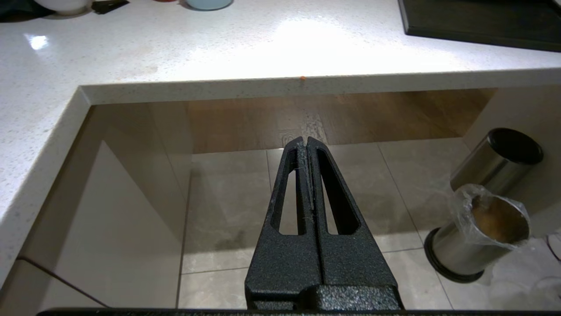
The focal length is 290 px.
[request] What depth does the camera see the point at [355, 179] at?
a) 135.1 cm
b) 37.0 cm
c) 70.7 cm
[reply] a)
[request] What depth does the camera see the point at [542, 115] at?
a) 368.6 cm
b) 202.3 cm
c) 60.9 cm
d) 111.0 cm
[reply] d)
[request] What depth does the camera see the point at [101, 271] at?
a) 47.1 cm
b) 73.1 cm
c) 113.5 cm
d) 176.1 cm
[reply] a)
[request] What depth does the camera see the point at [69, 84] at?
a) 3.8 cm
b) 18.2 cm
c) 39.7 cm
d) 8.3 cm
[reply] c)
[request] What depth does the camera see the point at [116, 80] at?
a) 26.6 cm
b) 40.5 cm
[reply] b)
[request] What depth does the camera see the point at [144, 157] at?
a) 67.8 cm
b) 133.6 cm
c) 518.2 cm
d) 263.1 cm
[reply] a)
